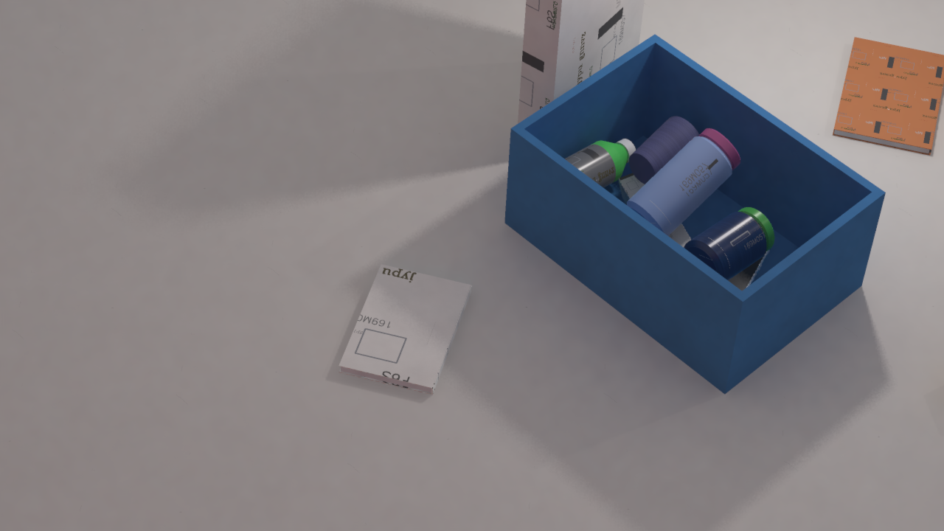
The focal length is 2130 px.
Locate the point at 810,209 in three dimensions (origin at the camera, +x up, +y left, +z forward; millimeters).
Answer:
(70, -424, 2665)

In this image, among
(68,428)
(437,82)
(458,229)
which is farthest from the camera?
(437,82)

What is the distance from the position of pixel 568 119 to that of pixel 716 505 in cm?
53.8

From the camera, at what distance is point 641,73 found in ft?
9.01

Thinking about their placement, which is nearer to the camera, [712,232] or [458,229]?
[712,232]

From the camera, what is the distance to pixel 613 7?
108.81 inches

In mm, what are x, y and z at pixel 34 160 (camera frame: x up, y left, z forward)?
(138, 573, 2785)

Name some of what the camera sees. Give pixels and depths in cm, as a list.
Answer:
- jar [686,181]: 259.6 cm

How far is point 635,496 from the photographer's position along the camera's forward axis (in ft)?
8.05

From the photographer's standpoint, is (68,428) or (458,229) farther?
(458,229)

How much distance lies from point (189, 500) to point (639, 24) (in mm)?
916

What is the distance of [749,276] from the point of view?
2675mm

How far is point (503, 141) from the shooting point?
283.7 centimetres

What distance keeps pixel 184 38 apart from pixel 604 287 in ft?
2.40

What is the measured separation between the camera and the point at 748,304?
2.45m

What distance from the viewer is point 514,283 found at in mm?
2669

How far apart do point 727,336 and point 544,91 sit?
17.74 inches

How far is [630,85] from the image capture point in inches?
107.96
